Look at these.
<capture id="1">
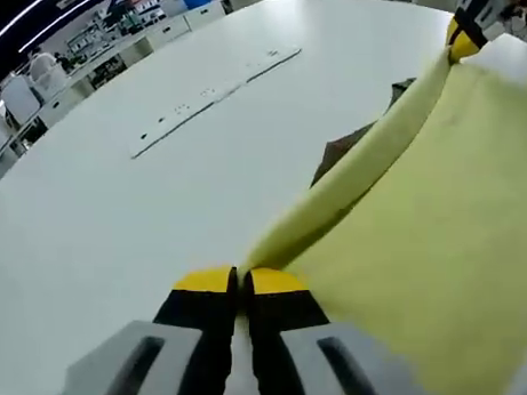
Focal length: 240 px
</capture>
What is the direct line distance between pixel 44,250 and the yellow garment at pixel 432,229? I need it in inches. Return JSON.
{"value_in": 14.5}
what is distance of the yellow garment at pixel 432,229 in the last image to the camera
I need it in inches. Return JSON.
{"value_in": 4.4}
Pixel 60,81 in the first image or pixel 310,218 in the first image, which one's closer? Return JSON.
{"value": "pixel 310,218 in the first image"}
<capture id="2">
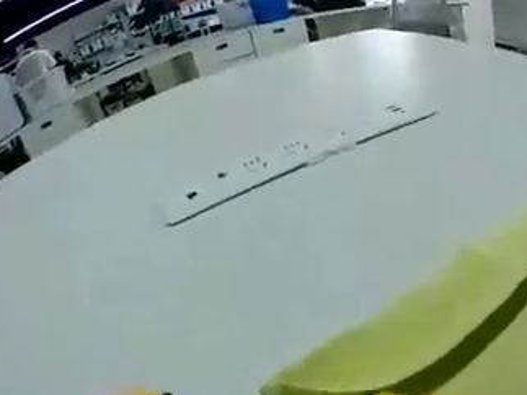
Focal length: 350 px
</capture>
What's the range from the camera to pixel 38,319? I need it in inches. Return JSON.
{"value_in": 8.2}
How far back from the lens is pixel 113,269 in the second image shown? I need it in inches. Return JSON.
{"value_in": 9.2}
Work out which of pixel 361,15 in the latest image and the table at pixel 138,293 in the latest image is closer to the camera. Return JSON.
{"value": "table at pixel 138,293 in the latest image"}
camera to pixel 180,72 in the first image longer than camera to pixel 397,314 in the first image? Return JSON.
{"value": true}
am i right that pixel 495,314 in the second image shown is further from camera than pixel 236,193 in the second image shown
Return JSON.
{"value": false}
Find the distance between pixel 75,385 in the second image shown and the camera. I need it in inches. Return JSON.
{"value_in": 5.9}
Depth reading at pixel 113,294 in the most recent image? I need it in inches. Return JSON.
{"value_in": 8.3}
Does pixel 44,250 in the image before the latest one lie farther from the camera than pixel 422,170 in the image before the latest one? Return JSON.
{"value": true}
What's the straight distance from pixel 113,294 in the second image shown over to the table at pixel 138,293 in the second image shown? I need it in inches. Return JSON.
{"value_in": 0.8}
